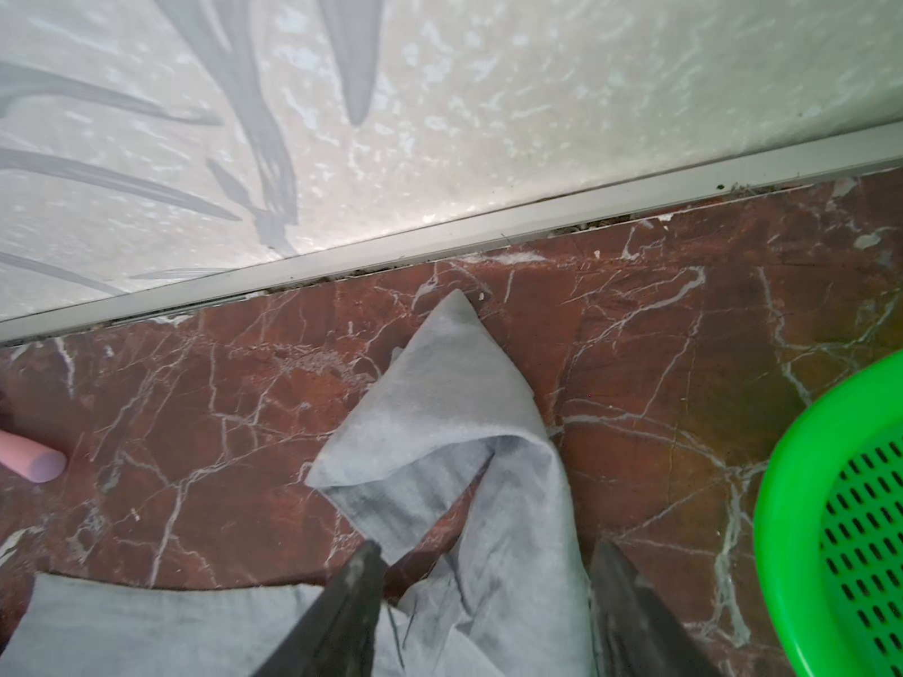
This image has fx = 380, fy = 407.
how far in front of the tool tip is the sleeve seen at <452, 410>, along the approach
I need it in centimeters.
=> 9.2 centimeters
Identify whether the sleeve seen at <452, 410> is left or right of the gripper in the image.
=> left
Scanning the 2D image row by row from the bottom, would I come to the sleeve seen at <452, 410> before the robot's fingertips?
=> no
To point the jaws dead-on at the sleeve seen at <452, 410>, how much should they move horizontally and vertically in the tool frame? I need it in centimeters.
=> left: 1.3 centimeters; down: 2.6 centimeters
